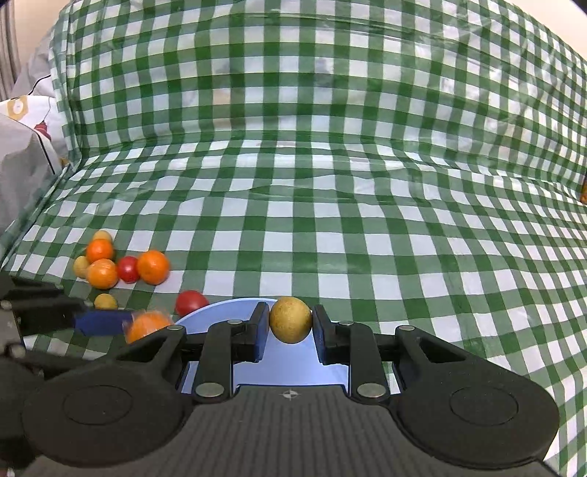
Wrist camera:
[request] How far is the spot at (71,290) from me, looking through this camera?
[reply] Depth: 0.26 metres.
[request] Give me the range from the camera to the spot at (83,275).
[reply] It's roughly 0.27 metres from the lens.
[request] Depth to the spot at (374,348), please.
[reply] Estimated at 0.08 metres.
